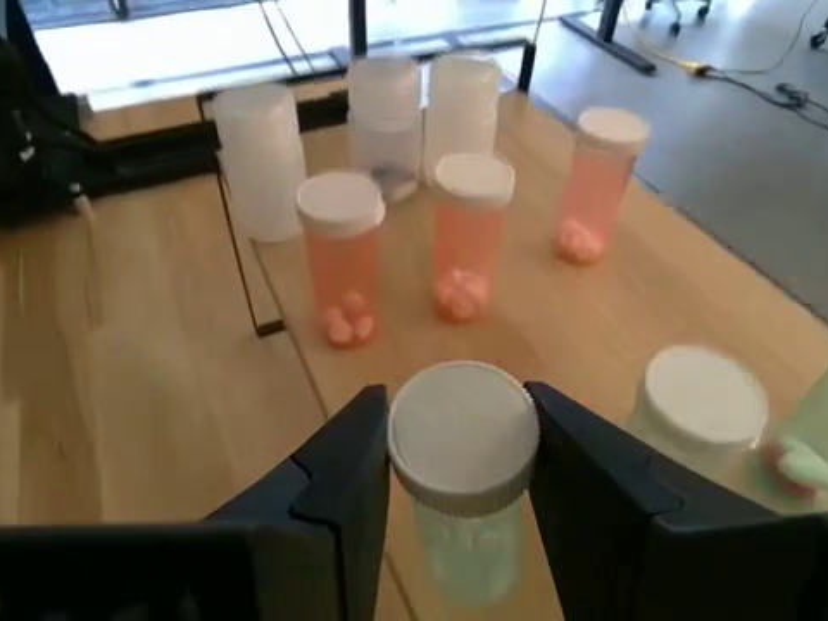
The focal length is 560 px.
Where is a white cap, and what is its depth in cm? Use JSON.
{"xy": [463, 421], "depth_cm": 9.4}
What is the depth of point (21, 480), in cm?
32.6
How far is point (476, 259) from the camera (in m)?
0.204
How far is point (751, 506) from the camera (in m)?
0.062
